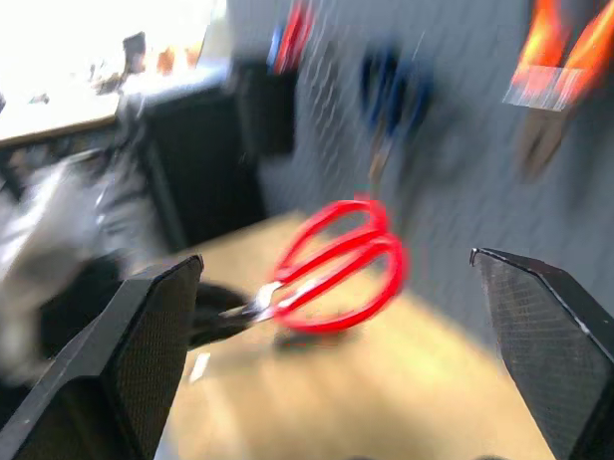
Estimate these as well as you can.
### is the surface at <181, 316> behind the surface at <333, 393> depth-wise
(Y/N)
N

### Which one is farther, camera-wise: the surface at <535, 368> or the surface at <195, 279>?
surface at <195, 279>

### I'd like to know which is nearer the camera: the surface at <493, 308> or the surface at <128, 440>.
surface at <128, 440>

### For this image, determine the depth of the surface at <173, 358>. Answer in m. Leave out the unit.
0.083

